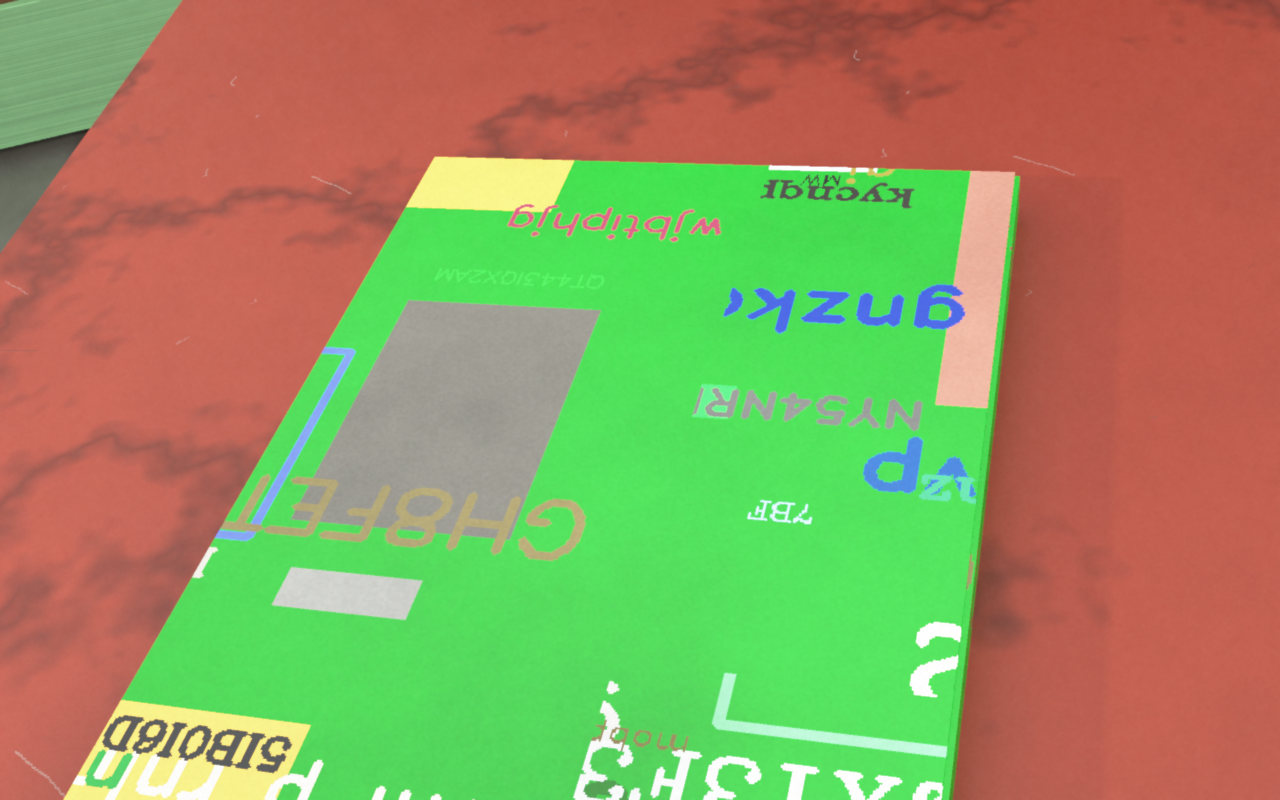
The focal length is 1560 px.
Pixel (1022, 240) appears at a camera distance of 12.6 inches.
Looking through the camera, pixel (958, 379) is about 11.0 inches away.
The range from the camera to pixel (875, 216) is 12.5 inches.
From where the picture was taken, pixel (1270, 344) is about 11.4 inches away.
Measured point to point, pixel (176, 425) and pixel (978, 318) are 6.3 inches apart.
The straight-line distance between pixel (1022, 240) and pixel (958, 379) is 2.2 inches.
